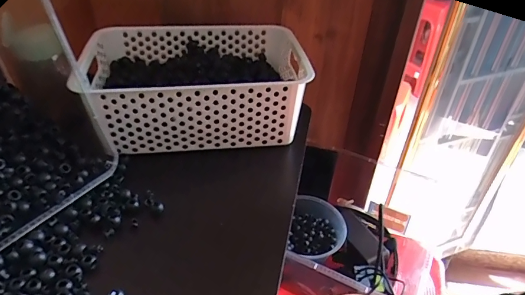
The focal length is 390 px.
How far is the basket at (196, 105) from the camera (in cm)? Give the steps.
Edge pixels: (80, 73), (314, 70)
True size ≈ 35.2 cm
Apparent size = √((314 − 80)² + (73 − 70)²) = 234 px
Depth = focal length × true size ÷ apparent size = 390 × 35.2 ÷ 234 = 58.7 cm
